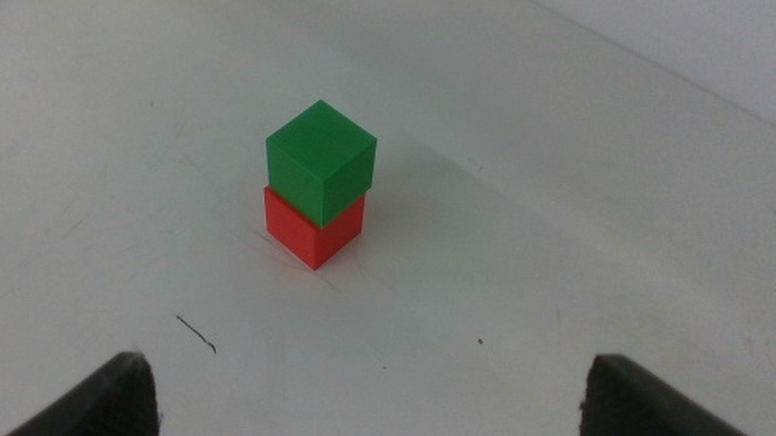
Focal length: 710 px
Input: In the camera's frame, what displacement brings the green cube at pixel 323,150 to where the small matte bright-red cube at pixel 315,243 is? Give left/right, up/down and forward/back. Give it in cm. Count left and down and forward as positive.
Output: [0.6, 5.9, 4.8]
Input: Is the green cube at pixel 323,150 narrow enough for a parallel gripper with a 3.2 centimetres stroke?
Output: no
